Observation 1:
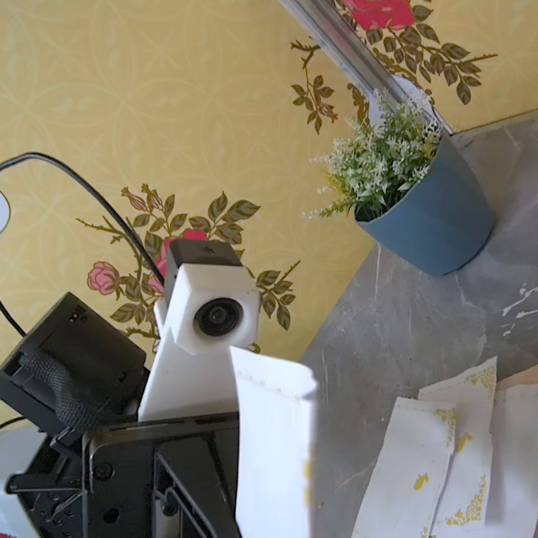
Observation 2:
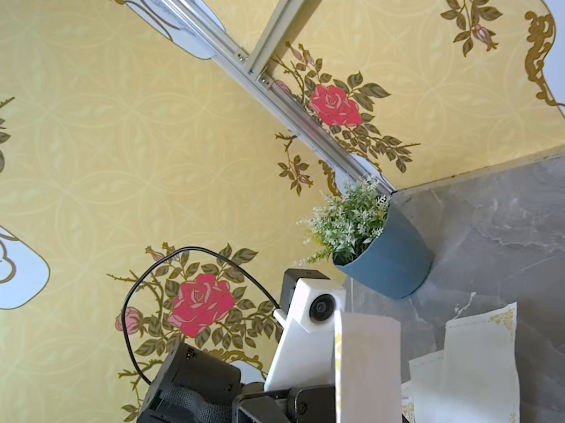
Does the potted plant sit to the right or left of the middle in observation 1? right
